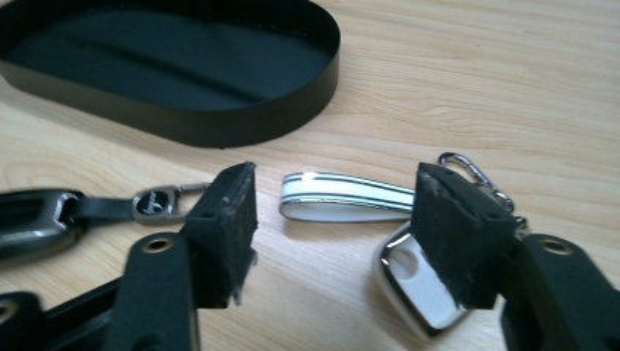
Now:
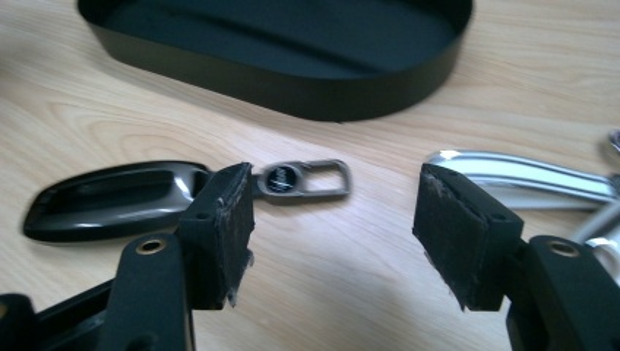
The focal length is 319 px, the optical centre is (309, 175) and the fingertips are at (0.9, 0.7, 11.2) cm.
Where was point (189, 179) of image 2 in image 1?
[60, 205]
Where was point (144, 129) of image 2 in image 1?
[32, 157]
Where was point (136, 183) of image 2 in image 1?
[5, 210]
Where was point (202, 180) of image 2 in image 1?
[75, 206]
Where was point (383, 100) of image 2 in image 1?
[264, 127]
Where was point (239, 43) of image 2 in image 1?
[142, 74]
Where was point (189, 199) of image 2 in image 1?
[59, 224]
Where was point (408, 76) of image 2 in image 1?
[284, 103]
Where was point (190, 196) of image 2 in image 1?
[60, 221]
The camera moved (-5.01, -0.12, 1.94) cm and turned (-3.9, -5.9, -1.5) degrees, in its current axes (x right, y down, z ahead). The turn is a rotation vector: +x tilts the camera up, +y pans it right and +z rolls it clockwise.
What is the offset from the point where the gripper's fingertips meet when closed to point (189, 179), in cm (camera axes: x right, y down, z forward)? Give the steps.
Same point in image 1: (60, 205)
Lens distortion: small
Corrected for the turn = (60, 205) rotated by (3.9, 5.9, 1.5) degrees = (109, 176)
Shift in x = 109 - 189 = -80 px
Pixels from centre = 109 - 309 = -200 px
Depth = (focal length * move right - pixels from centre * move ahead) / shift = (319 * (-5.01) - (-200) * 1.94) / (-80) = (-1598.19 - (-388)) / (-80) = -1210.19 / (-80) = 15.1 cm
Right of the camera = (x - centre x) * depth / focal length = (189 - 309) * 15.1 / 319 = -5.7 cm
Down from the camera = (y - centre y) * depth / focal length = (179 - 175) * 15.1 / 319 = 0.2 cm
Offset = (right, down, depth) - fingertips = (-5.7, 0.2, 15.1) - (0.9, 0.7, 11.2) = (-6.6, -0.5, 3.9) cm
Between the fingers? no
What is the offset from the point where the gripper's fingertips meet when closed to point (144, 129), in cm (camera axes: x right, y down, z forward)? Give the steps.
Same point in image 1: (32, 157)
Lens distortion: small
Corrected for the turn = (32, 157) rotated by (3.9, 5.9, 1.5) degrees = (84, 131)
Shift in x = 84 - 144 = -60 px
Pixels from centre = 84 - 309 = -225 px
Depth = (focal length * move right - pixels from centre * move ahead) / shift = (319 * (-5.01) - (-225) * 1.94) / (-60) = (-1598.19 - (-436.5)) / (-60) = -1161.69 / (-60) = 19.4 cm
Right of the camera = (x - centre x) * depth / focal length = (144 - 309) * 19.4 / 319 = -10.0 cm
Down from the camera = (y - centre y) * depth / focal length = (129 - 175) * 19.4 / 319 = -2.8 cm
Offset = (right, down, depth) - fingertips = (-10.0, -2.8, 19.4) - (0.9, 0.7, 11.2) = (-10.9, -3.5, 8.2) cm
Between the fingers? no
